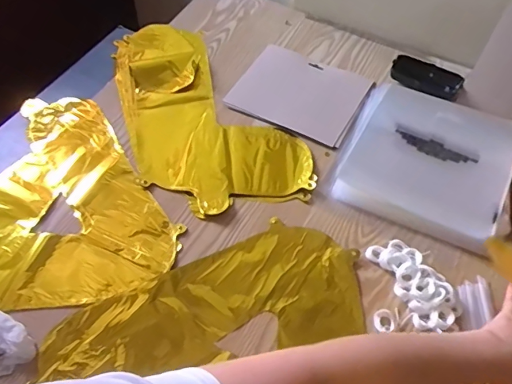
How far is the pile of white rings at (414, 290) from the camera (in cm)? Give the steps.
Edge pixels: (374, 313), (461, 312)
True size ≈ 10.5 cm
Apparent size = √((461 - 374)² + (313 - 312)²) = 87 px
Focal length ≈ 450 px
Depth = focal length · true size / apparent size = 450 · 10.5 / 87 = 54.3 cm
